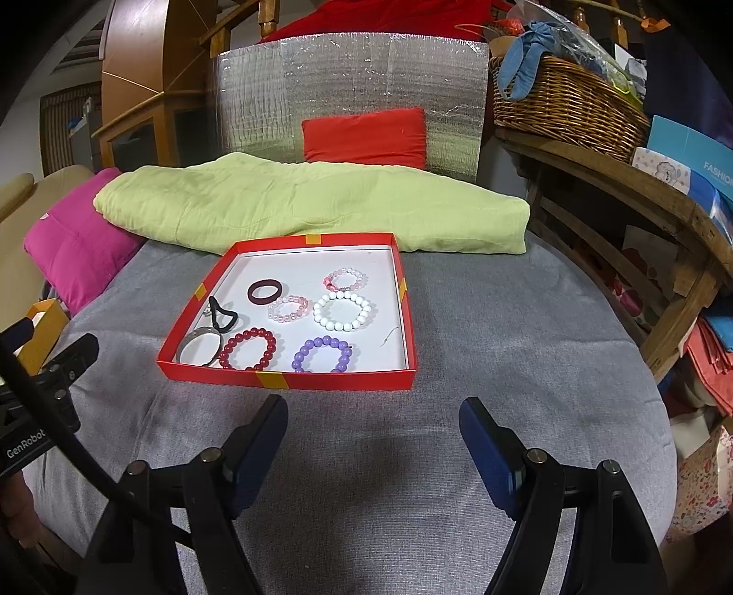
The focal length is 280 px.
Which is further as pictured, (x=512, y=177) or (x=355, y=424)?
(x=512, y=177)

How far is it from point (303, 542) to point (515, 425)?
20.3cm

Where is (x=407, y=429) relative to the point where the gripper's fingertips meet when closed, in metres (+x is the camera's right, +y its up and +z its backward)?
(0.029, -0.053, -0.093)

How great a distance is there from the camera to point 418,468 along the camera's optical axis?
0.643 feet

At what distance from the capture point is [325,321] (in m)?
0.306

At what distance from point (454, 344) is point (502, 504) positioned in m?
0.244

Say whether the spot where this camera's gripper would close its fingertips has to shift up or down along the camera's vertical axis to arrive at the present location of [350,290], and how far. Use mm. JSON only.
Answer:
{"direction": "up", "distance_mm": 78}

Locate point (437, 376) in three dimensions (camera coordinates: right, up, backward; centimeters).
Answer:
(6.5, -5.2, -26.6)

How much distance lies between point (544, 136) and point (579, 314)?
463 millimetres

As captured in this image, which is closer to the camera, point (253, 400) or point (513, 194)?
point (253, 400)

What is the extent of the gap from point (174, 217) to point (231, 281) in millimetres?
200

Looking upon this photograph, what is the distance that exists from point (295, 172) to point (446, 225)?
41.4 cm

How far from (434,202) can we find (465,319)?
0.230m

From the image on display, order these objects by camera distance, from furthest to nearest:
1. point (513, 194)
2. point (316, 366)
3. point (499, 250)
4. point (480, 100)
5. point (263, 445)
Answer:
1. point (513, 194)
2. point (480, 100)
3. point (499, 250)
4. point (316, 366)
5. point (263, 445)

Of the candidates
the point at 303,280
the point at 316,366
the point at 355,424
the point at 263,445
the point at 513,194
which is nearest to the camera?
the point at 263,445

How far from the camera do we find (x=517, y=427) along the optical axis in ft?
0.723

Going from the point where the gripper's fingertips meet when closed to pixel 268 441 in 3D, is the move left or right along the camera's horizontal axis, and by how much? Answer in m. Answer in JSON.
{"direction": "left", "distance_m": 0.038}

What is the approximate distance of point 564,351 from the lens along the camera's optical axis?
0.958 feet

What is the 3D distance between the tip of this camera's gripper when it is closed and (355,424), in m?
0.109

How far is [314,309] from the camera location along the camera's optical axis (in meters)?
0.322

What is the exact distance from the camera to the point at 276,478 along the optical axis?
0.185 meters

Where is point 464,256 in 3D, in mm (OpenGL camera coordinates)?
(159, 113, -456)

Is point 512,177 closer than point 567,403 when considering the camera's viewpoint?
No

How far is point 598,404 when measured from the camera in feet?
0.756

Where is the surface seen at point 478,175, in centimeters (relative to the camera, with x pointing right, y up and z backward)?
(39.8, 55.2, -89.5)

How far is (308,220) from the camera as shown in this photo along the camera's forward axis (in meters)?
0.436

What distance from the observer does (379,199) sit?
1.523 ft
